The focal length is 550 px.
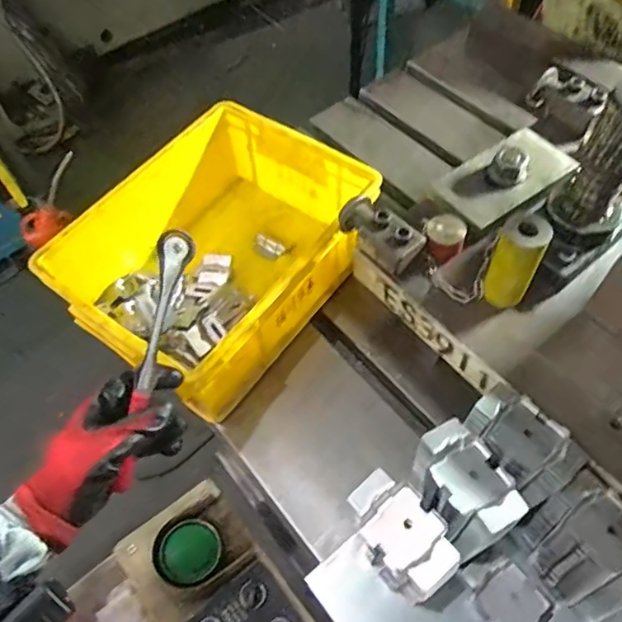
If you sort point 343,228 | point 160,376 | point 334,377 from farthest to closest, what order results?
1. point 334,377
2. point 343,228
3. point 160,376

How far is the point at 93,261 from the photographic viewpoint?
2.290 ft

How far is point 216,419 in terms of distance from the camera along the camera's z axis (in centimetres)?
63.9

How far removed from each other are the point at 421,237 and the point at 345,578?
1.131 ft

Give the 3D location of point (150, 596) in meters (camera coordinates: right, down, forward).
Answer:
(-0.196, 0.350, 0.675)

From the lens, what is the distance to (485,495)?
1.446ft

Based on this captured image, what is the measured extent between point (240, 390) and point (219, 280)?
0.157 metres

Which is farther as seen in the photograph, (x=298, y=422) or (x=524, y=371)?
(x=298, y=422)

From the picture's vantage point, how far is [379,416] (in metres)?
0.625

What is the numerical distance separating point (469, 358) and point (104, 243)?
0.464 meters

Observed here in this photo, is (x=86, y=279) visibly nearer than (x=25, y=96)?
Yes

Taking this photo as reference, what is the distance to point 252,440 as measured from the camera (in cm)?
61.8

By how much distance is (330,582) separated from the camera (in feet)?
1.766

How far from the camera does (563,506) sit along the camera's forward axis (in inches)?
18.41

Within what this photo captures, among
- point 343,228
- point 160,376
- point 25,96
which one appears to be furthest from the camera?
point 25,96

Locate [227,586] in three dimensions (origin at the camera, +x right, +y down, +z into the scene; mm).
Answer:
(-101, 330, 662)

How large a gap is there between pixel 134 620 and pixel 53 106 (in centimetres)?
211.7

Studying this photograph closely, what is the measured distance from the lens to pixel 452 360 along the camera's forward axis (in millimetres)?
555

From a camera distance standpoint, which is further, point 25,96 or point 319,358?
point 25,96

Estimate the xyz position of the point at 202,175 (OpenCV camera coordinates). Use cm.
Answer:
(-14.9, -18.6, 75.7)

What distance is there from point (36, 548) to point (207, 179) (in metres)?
0.519

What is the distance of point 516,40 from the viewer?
920 millimetres

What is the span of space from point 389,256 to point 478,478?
0.738ft
